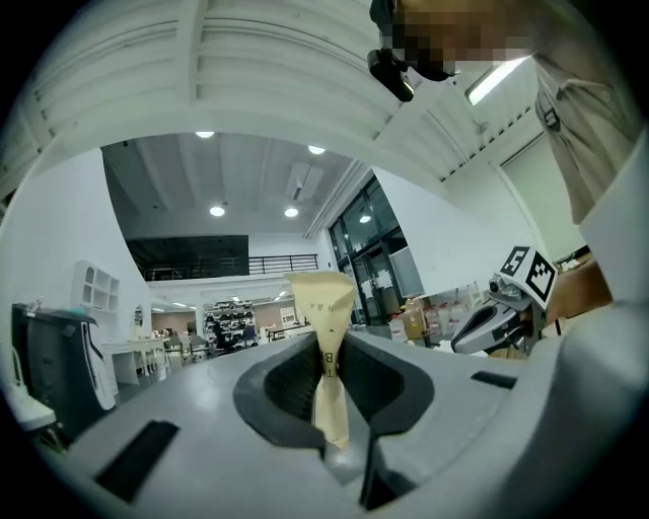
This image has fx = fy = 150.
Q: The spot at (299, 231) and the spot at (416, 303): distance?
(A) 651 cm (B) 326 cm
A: (A)
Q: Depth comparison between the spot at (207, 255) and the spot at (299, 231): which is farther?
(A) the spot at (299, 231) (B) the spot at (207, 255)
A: (A)
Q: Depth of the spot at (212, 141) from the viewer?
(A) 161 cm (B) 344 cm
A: (B)
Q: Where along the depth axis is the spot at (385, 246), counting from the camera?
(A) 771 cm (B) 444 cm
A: (B)
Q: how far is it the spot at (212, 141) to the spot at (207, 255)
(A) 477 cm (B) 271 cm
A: (A)
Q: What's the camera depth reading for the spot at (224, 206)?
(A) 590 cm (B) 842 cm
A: (A)
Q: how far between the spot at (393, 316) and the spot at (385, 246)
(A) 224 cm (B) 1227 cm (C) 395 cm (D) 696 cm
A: (A)
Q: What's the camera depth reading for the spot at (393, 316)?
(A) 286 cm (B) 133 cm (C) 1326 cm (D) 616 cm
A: (A)
